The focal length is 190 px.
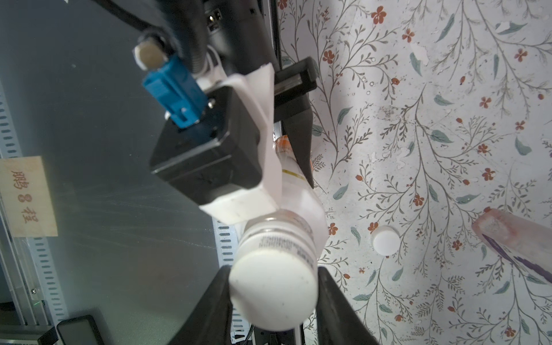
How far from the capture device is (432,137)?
0.887 feet

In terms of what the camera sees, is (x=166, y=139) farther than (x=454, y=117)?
No

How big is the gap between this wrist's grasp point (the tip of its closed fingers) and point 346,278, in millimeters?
277

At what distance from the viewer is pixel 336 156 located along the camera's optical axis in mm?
288

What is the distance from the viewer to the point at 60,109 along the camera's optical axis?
32.2cm

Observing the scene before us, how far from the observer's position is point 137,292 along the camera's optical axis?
366 millimetres

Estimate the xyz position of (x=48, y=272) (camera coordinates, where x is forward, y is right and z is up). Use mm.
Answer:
(382, -447, -192)

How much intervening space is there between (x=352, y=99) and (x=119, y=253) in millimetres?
469

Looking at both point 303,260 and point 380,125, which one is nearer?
point 303,260

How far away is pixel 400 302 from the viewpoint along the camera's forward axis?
12.33 inches

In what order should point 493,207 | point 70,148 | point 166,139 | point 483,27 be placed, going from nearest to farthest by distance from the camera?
point 166,139, point 483,27, point 493,207, point 70,148

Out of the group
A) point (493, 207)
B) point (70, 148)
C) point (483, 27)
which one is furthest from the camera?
point (70, 148)

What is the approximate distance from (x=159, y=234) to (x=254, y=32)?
0.345m

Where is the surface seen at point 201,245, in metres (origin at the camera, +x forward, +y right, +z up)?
(0.335, -0.126, -0.124)

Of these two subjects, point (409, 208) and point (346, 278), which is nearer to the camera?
point (409, 208)

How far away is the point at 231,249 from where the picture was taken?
329 millimetres

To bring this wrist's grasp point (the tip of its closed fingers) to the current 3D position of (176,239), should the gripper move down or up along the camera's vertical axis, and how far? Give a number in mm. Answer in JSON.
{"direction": "down", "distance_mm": 65}

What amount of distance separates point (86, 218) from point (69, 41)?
276 millimetres

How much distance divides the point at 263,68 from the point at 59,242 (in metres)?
0.511

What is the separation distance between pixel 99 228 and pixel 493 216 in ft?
2.082

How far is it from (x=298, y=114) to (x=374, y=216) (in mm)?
239

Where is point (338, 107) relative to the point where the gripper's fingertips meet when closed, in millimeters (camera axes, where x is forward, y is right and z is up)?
(182, 93, 133)

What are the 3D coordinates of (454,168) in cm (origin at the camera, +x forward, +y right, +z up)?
(27.4, 25.8, 0.1)

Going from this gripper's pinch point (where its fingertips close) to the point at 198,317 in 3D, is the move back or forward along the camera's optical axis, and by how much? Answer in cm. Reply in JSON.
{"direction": "back", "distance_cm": 2.9}

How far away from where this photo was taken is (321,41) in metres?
0.266

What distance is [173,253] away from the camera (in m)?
0.344

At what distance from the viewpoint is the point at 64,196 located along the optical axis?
349 millimetres
